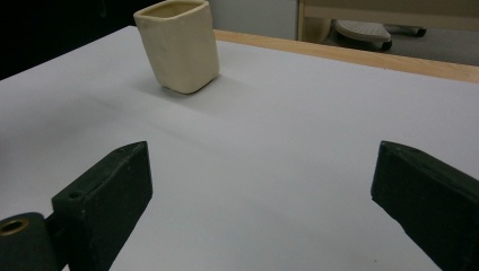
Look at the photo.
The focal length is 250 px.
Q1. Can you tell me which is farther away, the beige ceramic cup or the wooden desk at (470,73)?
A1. The wooden desk.

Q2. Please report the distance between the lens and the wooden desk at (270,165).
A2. Approx. 24.5 centimeters.

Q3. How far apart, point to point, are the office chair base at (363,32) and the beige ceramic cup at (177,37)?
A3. Approx. 172.4 centimeters.

